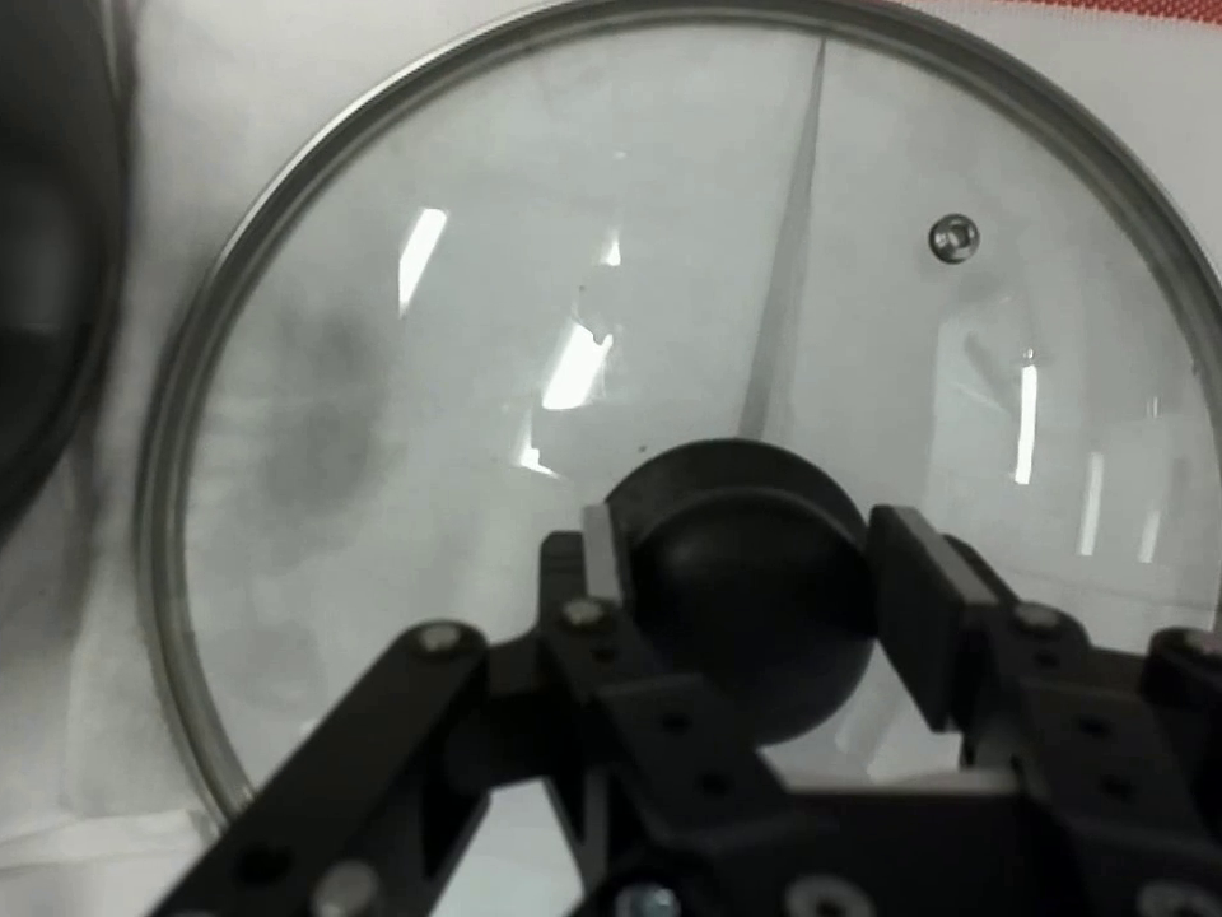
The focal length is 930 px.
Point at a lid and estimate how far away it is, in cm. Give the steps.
Position in the image: (681, 220)
Opposite edges: (149, 449), (1212, 273)
Apparent size = √((1212 − 149)² + (449 − 273)²) = 1077 px
Physical size ≈ 23.4 cm
Depth = focal length × physical size ÷ apparent size = 930 × 23.4 ÷ 1077 = 20.2 cm
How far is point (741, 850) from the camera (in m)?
0.078
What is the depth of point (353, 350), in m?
0.213
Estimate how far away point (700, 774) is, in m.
0.090
